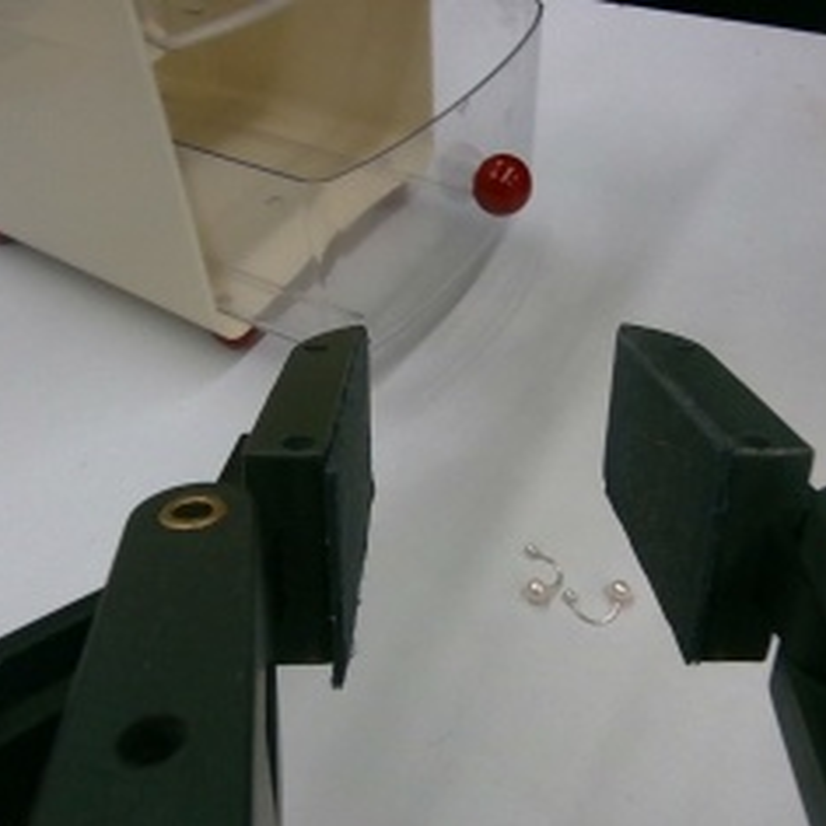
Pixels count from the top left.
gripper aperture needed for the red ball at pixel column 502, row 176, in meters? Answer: 0.016
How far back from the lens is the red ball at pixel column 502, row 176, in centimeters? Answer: 21.3
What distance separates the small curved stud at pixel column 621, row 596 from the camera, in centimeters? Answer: 19.1
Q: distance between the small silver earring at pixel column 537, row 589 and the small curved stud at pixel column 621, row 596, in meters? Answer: 0.021
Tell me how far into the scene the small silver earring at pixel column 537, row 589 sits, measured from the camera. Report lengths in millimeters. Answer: 193
